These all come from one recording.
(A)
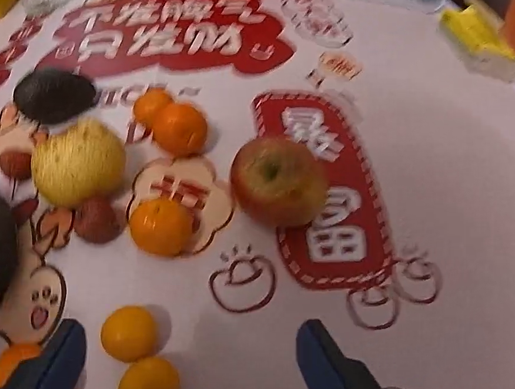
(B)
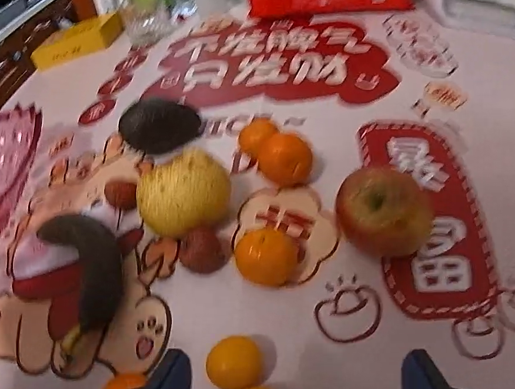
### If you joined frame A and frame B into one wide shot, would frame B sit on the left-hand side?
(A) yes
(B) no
A

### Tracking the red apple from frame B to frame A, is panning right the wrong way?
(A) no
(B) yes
B

